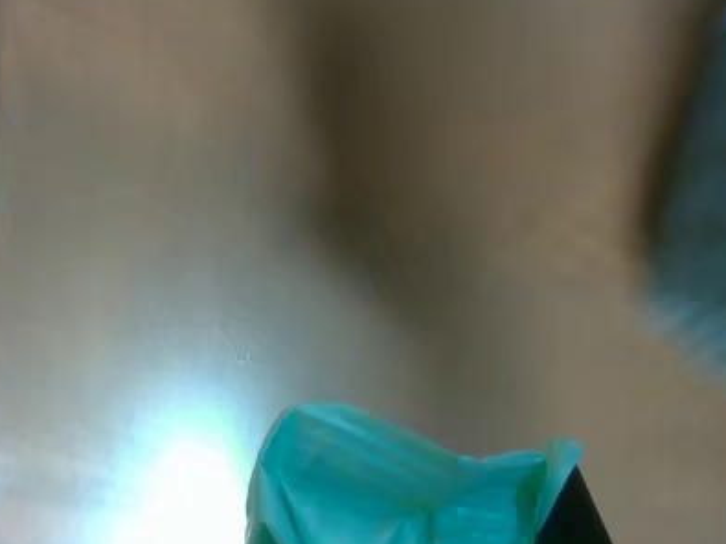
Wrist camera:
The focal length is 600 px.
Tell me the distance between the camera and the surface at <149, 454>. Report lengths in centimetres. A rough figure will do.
32 cm
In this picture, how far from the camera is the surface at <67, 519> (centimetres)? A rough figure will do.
32 cm
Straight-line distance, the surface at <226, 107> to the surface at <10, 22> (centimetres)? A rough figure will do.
12 cm
